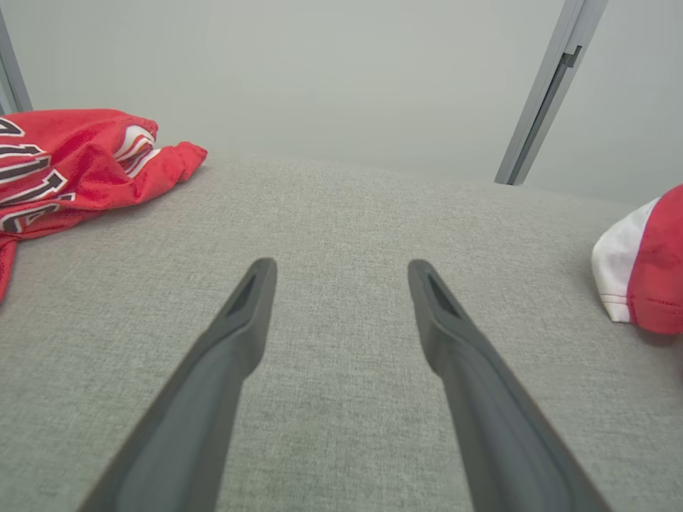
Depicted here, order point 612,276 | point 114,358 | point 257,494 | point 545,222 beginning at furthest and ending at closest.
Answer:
point 545,222
point 612,276
point 114,358
point 257,494

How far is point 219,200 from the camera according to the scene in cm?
29.7

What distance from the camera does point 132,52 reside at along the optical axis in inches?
23.91

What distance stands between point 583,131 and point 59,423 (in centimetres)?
80.0

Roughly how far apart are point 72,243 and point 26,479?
156mm

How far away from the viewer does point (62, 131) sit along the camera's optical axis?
0.256 m

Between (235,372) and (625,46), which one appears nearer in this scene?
(235,372)

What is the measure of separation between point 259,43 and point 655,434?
2.245 ft

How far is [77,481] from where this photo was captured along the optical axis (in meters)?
0.136

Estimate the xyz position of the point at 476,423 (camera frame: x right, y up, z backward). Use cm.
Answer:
(2.4, -3.0, -6.1)

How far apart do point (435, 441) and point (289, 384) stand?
0.235 feet

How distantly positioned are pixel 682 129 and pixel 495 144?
34.2cm

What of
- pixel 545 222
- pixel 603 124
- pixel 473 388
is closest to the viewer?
pixel 473 388

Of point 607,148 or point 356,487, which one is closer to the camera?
point 356,487

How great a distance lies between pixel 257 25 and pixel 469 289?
573 millimetres

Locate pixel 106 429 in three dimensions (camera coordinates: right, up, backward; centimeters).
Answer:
(-10.1, -7.5, -15.0)

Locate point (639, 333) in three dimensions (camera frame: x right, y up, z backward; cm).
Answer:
(19.2, -5.0, -21.3)

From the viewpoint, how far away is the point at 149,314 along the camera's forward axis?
196 millimetres

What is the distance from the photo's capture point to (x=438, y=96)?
0.604 m

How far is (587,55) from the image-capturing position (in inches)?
21.42

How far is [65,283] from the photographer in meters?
0.210

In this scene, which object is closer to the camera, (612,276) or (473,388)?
(473,388)

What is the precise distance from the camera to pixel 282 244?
0.824ft
